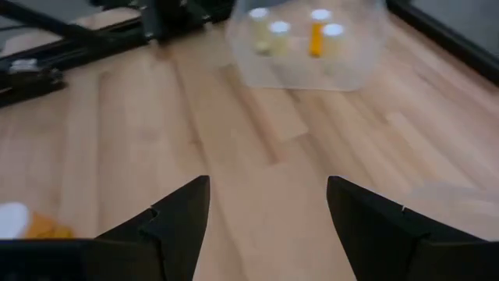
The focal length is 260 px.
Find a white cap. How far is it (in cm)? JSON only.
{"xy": [333, 30], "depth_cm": 33.6}
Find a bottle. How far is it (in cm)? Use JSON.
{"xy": [321, 16], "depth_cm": 36.2}
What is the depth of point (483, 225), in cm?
24.1
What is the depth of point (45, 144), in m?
0.367
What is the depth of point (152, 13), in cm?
47.8
